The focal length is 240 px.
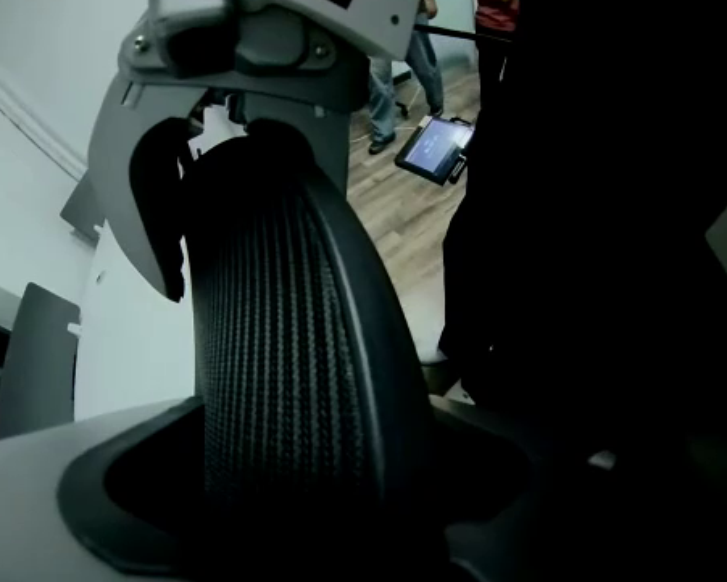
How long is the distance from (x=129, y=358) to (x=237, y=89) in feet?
2.393

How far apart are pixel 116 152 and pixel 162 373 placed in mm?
571

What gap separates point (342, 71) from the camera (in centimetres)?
8.6

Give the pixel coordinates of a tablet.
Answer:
(437, 145)

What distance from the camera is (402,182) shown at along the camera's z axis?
1.653 metres

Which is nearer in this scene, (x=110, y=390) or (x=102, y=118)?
(x=102, y=118)

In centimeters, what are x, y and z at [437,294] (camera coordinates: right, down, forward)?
(39.6, 1.8, 131.6)

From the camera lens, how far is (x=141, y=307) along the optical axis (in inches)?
20.64

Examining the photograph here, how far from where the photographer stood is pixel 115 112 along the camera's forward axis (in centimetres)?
5.0

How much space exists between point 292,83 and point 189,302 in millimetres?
601

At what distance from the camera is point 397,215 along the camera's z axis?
1.552 meters

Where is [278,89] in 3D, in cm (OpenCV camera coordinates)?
(-3.1, -8.4, 7.7)

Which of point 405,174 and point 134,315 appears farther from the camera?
point 405,174

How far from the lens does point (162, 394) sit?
0.400 m

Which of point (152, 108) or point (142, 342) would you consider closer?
point (152, 108)

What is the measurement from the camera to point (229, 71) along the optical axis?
0.063 metres

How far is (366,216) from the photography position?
1.592 m
